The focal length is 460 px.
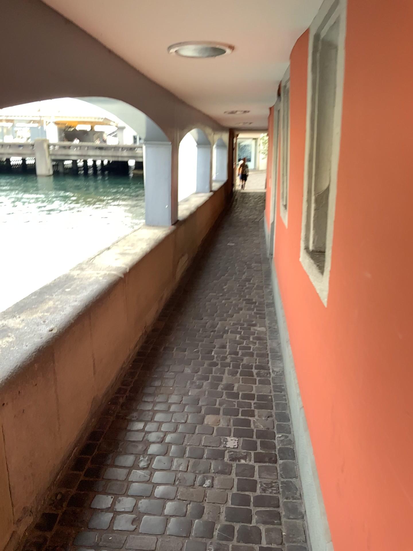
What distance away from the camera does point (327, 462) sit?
1595mm

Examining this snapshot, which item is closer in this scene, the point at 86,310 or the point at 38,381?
the point at 38,381

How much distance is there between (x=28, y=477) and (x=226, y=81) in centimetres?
333

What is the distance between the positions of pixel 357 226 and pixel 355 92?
37cm

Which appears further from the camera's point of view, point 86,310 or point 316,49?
point 86,310

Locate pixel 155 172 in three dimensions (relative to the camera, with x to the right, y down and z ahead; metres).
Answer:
(-0.53, -1.02, 4.83)

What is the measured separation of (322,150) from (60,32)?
4.30 ft

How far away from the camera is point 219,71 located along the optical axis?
341 centimetres

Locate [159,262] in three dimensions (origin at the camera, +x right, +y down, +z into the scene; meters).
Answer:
(-0.43, -0.06, 4.21)

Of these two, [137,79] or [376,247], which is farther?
[137,79]

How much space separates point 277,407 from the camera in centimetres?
271

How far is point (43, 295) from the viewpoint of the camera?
256 cm

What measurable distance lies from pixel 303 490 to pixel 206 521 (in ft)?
1.36

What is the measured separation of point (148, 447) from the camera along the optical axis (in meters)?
2.33

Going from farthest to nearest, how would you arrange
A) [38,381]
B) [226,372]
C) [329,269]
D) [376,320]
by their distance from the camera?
[226,372] > [38,381] > [329,269] > [376,320]

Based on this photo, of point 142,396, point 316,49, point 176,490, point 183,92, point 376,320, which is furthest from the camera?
point 183,92

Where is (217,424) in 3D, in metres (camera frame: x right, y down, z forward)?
(0.06, 0.85, 2.53)

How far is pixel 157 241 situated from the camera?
13.6 feet

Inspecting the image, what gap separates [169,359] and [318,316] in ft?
5.48

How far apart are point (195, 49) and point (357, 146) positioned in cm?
177

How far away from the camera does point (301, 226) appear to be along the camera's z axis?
256 cm

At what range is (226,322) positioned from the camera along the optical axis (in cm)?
397

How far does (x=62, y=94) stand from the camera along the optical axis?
2.04 meters
